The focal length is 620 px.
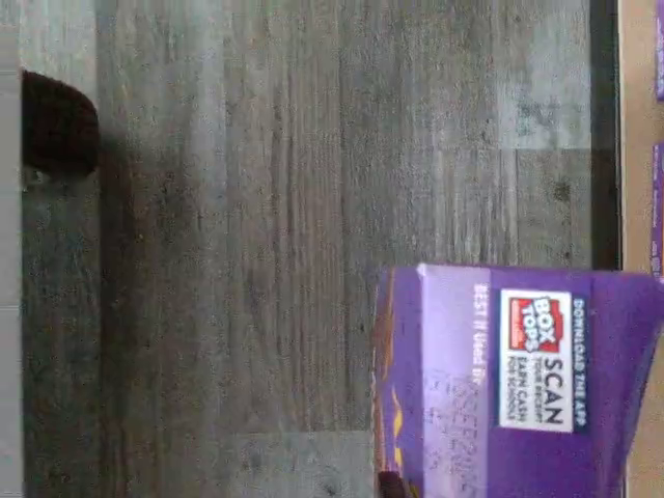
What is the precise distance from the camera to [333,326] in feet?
1.823

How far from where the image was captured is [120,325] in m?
0.553

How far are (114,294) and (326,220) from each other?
0.197 meters

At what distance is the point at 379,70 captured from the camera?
0.561m

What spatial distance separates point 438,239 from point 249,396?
21.8 cm

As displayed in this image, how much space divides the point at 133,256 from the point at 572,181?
39.6 cm

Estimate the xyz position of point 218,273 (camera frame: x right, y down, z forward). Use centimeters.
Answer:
(-10.9, 1.2, 55.5)

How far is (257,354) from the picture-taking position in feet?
1.817

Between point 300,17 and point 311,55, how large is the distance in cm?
3.5

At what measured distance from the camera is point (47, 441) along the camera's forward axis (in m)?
0.550

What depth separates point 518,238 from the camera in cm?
56.1

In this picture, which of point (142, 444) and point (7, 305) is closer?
point (7, 305)

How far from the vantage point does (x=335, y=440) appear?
554 mm

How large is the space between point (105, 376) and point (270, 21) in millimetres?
345

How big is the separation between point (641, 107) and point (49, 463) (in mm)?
577

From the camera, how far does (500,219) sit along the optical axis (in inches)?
22.07

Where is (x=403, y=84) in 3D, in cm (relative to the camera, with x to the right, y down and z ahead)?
(5.6, -15.7, 56.1)

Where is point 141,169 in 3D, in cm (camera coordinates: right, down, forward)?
(-17.6, -8.0, 55.5)

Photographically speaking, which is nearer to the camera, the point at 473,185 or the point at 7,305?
the point at 7,305

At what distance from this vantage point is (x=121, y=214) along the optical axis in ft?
1.818
